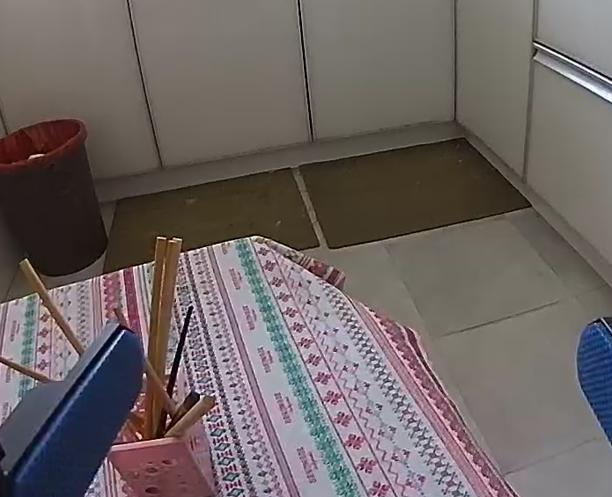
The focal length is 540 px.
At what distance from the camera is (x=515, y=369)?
0.833m

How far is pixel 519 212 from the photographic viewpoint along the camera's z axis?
3.879 feet

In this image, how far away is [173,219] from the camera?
1330mm

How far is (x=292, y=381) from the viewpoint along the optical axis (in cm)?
55.0

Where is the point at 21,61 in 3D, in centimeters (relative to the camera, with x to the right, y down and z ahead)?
(-71.1, -43.1, 114.4)

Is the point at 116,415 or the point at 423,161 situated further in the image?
the point at 423,161

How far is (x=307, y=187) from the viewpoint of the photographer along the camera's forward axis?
1.378m

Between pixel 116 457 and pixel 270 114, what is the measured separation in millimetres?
1089

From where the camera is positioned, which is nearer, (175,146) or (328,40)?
(328,40)

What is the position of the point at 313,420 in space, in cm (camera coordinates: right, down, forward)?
(0.4, 16.6, 50.4)

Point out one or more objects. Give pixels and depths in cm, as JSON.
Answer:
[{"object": "holder", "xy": [164, 468], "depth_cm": 40.9}]

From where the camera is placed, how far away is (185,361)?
1.930 ft

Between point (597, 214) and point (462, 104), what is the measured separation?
0.604 meters

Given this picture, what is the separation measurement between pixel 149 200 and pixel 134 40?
42.8 centimetres

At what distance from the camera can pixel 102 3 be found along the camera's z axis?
110.8cm

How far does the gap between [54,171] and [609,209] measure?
3.553 feet

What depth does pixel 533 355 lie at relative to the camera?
848 millimetres

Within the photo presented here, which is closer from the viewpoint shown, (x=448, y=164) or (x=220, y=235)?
(x=220, y=235)
